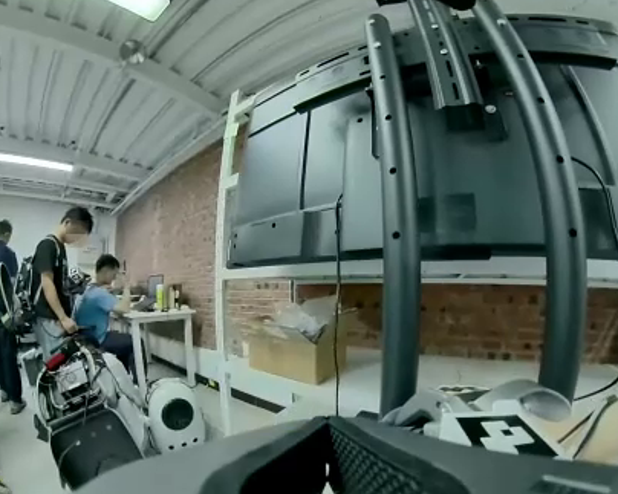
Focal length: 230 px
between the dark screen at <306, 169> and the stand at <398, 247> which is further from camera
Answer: the dark screen
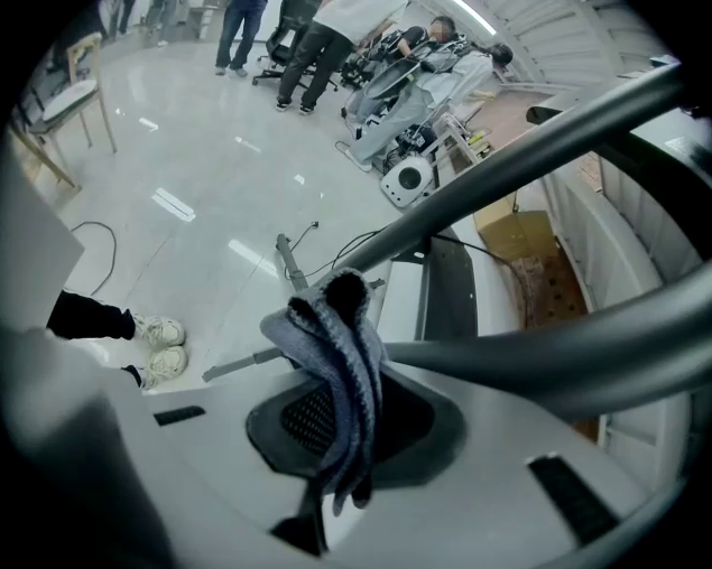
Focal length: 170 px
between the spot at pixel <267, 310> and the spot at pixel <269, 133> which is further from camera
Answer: the spot at pixel <269, 133>
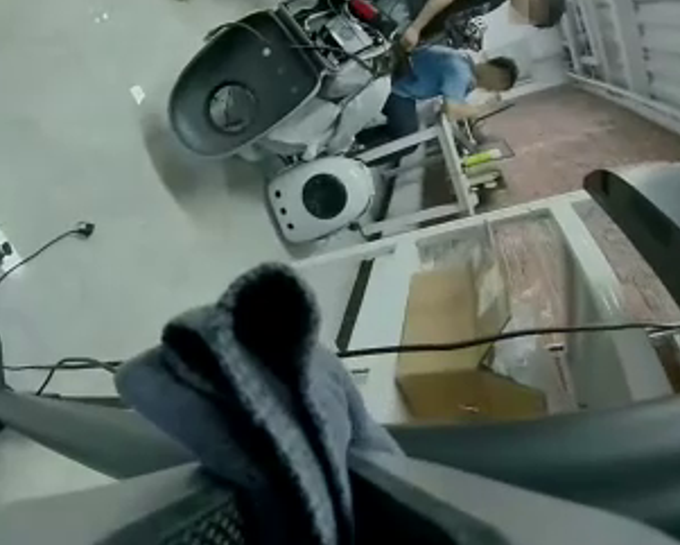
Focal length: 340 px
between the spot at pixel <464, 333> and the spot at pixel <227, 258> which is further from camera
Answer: the spot at pixel <227, 258>
